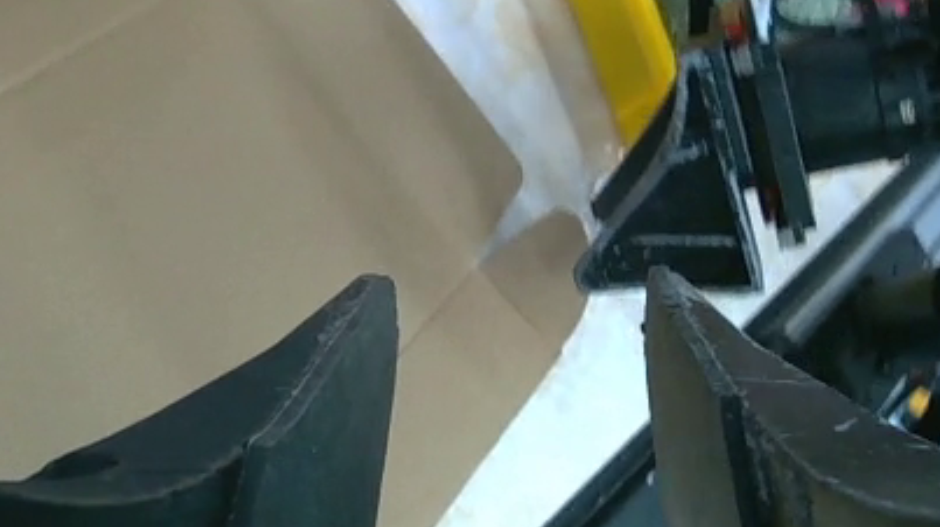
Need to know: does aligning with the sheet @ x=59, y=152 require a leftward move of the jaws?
yep

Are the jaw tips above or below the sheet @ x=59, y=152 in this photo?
The jaw tips appear below the sheet @ x=59, y=152 in the photo.

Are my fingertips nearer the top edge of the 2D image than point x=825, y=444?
Yep.

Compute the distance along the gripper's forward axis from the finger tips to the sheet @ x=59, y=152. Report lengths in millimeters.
That'd be 144 millimeters.

